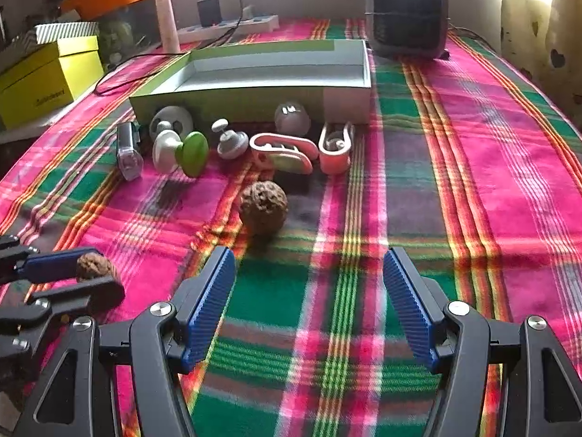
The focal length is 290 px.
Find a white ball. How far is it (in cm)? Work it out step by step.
Location: (292, 117)
Endpoints: (274, 117), (311, 121)
Apparent span = √((311 − 274)² + (121 − 117)²) = 37 px
True span ≈ 2.9 cm
Distance = focal length × true span ÷ apparent span = 290 × 2.9 ÷ 37 = 22.7 cm
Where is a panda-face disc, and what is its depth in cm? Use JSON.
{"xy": [171, 119], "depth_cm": 23.1}
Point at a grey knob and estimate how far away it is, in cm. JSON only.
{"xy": [230, 141], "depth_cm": 20.6}
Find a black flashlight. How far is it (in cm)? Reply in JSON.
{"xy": [128, 147], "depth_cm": 19.8}
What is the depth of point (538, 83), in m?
0.561
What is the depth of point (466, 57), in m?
0.387
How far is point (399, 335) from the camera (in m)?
0.111
